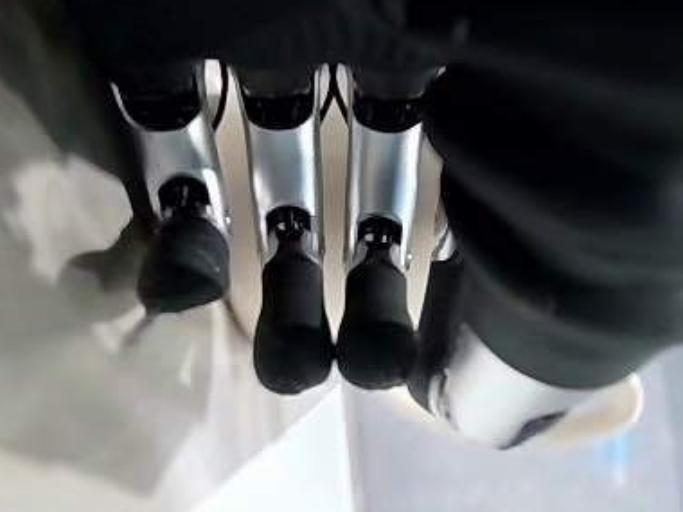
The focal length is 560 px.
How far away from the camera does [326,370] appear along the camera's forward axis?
133 mm

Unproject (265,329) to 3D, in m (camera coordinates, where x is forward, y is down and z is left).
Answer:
(0.133, 0.018, 0.018)

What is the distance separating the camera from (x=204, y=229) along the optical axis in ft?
0.44

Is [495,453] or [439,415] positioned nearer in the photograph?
[439,415]

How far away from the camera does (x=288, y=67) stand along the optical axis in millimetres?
83

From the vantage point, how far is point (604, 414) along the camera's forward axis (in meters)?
0.17

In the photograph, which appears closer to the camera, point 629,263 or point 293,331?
point 629,263

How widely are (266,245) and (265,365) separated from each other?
0.04m

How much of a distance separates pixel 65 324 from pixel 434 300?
0.08 meters

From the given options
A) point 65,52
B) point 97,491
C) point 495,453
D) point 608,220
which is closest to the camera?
point 608,220

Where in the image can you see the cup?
(604,414)

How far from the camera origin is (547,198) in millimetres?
68

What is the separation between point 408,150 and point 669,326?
7.2 centimetres

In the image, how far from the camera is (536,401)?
0.343 ft

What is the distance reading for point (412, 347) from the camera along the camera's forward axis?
0.427ft

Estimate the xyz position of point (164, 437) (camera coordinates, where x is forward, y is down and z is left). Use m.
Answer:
(0.155, 0.051, 0.050)

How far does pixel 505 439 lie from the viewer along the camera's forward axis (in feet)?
0.42
